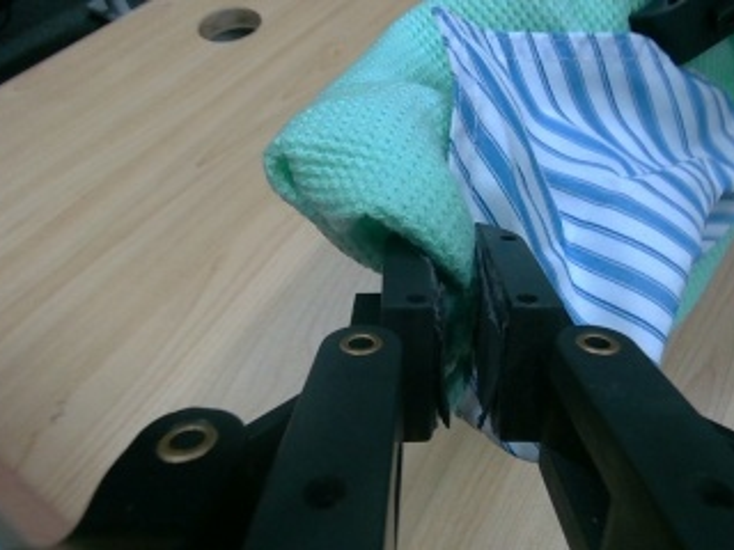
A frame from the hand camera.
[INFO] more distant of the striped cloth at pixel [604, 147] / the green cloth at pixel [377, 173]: the striped cloth
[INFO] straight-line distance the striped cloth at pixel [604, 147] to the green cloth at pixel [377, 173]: 70 millimetres
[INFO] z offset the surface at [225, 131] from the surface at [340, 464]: 281 millimetres
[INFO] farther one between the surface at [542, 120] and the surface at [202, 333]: the surface at [202, 333]
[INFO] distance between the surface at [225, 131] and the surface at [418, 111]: 261 millimetres
